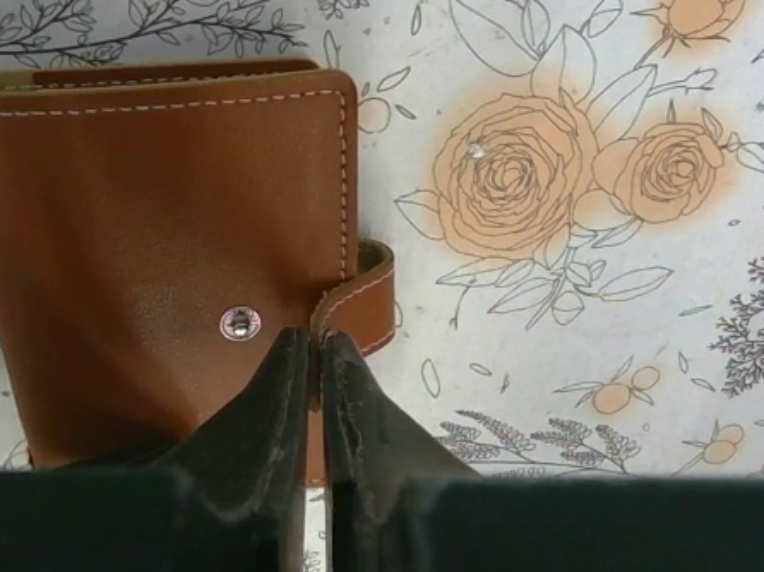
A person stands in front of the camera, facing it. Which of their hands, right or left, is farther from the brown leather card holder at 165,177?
left

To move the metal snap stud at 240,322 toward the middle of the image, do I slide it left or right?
right

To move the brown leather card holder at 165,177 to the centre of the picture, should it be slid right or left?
right

